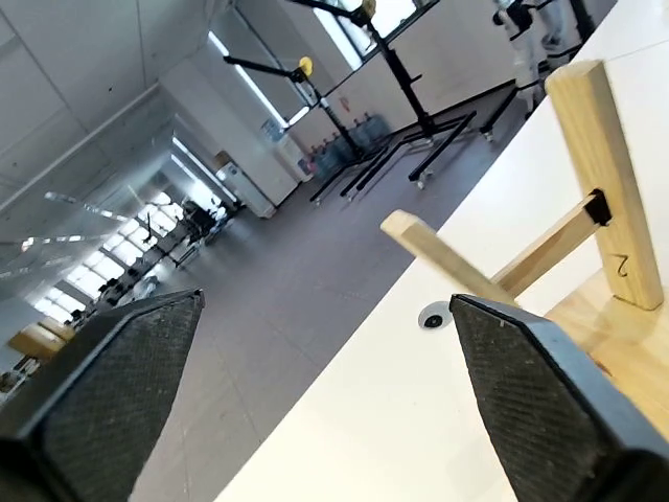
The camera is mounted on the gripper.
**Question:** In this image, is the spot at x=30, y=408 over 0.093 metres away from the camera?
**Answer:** no

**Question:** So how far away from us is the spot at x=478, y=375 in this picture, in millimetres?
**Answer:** about 86 millimetres

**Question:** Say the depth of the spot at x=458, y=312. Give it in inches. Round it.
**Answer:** about 4 inches

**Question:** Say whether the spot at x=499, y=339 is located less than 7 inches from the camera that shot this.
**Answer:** yes

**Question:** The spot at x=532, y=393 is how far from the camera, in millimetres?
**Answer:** about 65 millimetres

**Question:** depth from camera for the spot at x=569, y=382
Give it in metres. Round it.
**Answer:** about 0.06 metres

